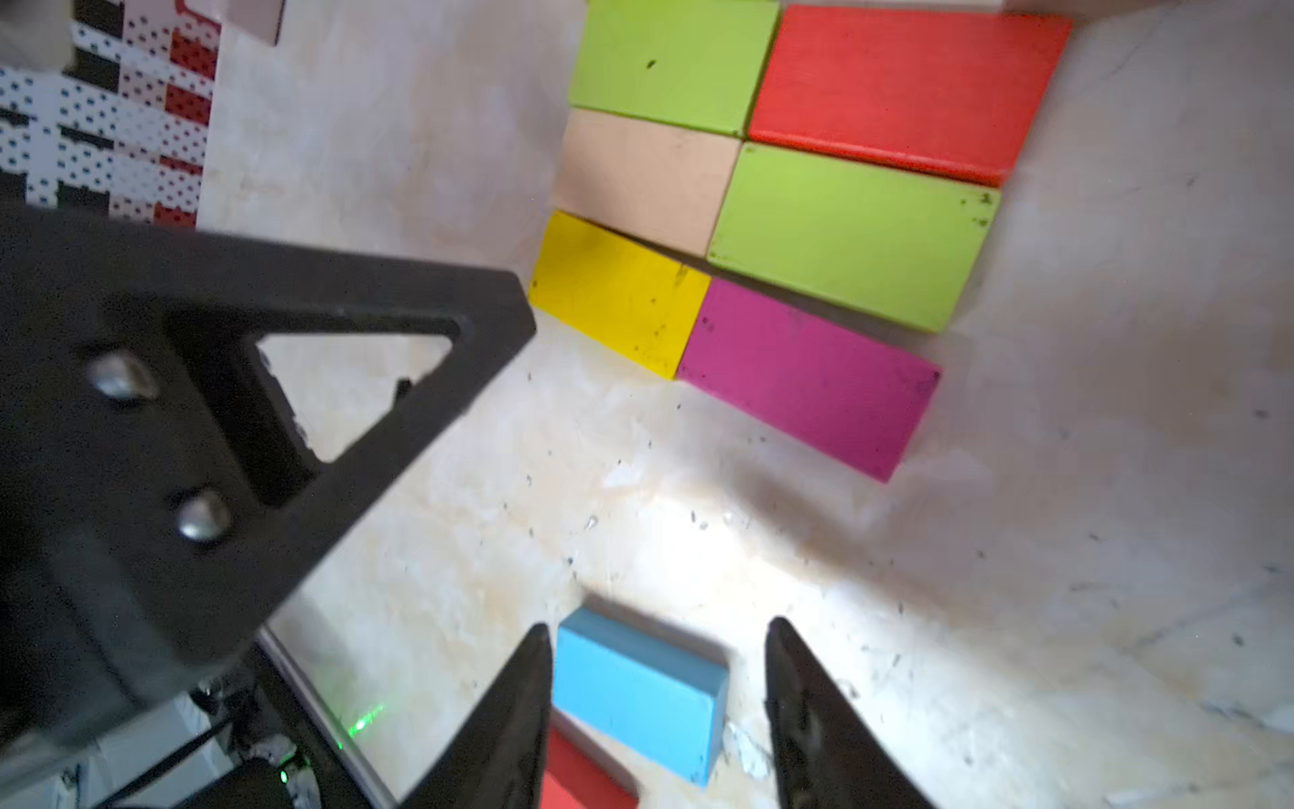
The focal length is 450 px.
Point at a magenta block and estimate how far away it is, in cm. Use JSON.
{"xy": [829, 385], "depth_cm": 11.2}
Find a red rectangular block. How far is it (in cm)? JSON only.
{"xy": [914, 91], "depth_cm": 10.1}
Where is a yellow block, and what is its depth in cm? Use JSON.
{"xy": [604, 284], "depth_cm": 13.9}
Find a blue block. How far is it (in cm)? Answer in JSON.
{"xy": [649, 692], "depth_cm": 14.2}
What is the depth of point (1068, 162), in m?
0.101
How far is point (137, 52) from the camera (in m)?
0.296
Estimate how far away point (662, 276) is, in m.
0.131
